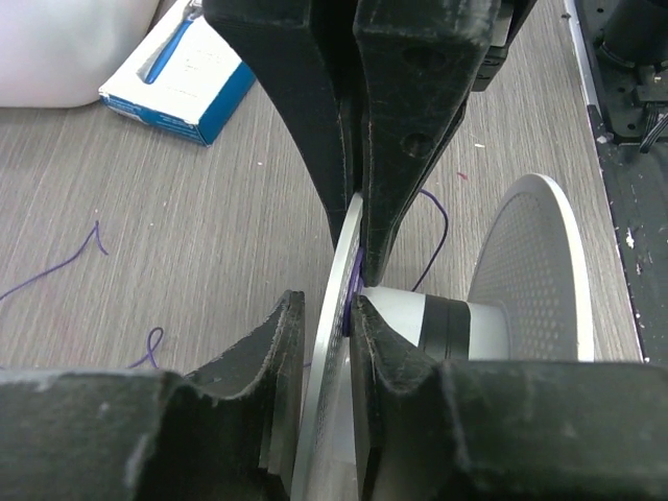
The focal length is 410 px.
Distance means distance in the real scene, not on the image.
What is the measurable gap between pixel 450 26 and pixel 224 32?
0.044 metres

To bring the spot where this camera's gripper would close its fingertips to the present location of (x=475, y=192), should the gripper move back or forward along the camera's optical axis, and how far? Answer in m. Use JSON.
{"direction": "forward", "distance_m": 0.189}

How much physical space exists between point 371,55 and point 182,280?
0.291m

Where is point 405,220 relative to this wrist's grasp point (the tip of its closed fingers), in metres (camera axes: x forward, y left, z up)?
(0.184, -0.061, 0.044)

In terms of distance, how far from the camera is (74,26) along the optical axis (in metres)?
0.349

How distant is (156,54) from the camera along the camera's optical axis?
391mm

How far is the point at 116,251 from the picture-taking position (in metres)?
0.347

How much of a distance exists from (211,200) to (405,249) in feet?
0.566

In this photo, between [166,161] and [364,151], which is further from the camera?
[166,161]

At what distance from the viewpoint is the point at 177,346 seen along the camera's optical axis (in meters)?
0.309

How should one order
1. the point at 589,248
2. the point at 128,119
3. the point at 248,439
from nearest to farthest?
the point at 248,439 < the point at 589,248 < the point at 128,119

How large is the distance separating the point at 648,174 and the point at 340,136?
13.30 inches

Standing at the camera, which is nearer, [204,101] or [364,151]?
[364,151]

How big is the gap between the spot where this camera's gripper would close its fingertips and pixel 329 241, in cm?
18.6

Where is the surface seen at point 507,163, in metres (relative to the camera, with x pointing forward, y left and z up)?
(0.347, -0.147, 0.076)

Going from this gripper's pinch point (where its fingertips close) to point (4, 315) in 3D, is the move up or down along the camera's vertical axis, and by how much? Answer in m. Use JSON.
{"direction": "down", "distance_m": 0.034}

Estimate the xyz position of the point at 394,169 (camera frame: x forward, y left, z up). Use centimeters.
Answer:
(11.4, -1.6, 2.3)

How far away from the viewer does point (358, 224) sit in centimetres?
13.3

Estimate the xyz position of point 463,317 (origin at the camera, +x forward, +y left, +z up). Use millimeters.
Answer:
(167, -53, -27)

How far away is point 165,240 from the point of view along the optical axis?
34.7 centimetres

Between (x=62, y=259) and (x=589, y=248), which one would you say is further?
(x=62, y=259)

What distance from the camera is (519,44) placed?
0.397m

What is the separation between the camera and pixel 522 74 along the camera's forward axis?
0.383m

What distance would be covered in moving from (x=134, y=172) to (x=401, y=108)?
352 millimetres

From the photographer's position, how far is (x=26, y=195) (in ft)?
1.242

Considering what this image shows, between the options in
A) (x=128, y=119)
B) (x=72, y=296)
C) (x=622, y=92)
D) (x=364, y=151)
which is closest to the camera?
(x=364, y=151)
